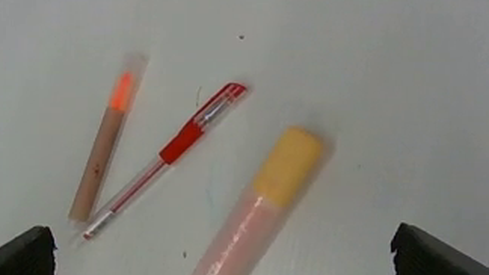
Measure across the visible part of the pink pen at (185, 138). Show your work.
Real span ≈ 13.6 cm
Endpoints: (85, 239), (240, 83)
Span in pixels = sqrt((240 - 85)^2 + (239 - 83)^2) = 220 px
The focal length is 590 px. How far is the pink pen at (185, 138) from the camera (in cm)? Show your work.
Depth = focal length * real span / span in pixels = 590 * 13.6 / 220 = 36.5 cm
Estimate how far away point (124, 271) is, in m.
0.359
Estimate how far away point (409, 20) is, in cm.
32.7
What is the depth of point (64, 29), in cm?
42.2
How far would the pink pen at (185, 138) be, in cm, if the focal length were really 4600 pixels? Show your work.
Depth = focal length * real span / span in pixels = 4600 * 13.6 / 220 = 284.4 cm
